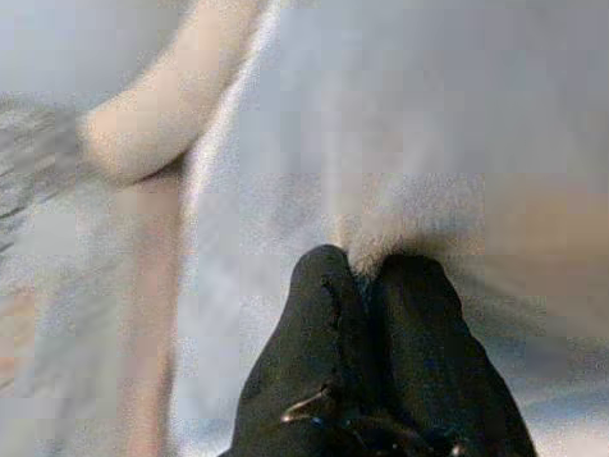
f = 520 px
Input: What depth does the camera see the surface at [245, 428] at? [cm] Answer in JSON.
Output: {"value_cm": 6.4}
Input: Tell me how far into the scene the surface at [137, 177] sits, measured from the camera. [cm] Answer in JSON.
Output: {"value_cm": 92.0}
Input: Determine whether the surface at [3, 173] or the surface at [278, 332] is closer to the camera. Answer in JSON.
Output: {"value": "surface at [278, 332]"}
